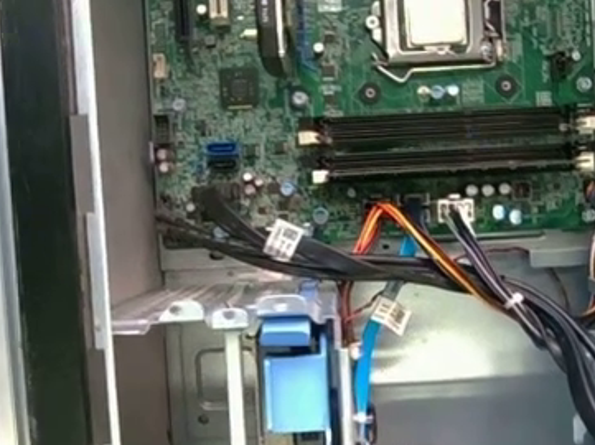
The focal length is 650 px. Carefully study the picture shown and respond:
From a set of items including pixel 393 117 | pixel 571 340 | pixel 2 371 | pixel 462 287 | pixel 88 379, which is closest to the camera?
pixel 88 379

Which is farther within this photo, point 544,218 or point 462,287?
point 544,218

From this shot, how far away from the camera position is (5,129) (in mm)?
210

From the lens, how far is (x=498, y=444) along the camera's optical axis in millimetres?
376

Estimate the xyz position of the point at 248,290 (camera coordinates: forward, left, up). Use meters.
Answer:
(0.294, 0.022, -0.031)

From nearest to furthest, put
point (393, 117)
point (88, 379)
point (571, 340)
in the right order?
point (88, 379) → point (571, 340) → point (393, 117)

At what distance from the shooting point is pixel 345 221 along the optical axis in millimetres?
361

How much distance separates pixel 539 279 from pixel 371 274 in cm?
12.6

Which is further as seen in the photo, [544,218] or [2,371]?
[2,371]

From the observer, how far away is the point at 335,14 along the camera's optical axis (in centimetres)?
36.1

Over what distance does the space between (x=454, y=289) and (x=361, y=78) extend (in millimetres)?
128

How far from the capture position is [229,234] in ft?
1.03

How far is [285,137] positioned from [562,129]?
0.498 feet

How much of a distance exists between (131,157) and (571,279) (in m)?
0.25

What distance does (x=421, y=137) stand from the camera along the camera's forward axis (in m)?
0.35

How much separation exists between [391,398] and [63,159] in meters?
0.25

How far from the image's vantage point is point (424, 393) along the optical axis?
37.9 centimetres

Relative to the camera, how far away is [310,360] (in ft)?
0.73

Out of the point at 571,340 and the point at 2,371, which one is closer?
the point at 571,340

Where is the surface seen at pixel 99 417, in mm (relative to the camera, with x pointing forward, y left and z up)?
(215, 64, -64)

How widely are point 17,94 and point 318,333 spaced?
12.7 cm

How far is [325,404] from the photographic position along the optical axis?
0.22 metres

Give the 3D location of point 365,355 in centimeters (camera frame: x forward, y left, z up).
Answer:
(31.8, -3.3, -6.5)
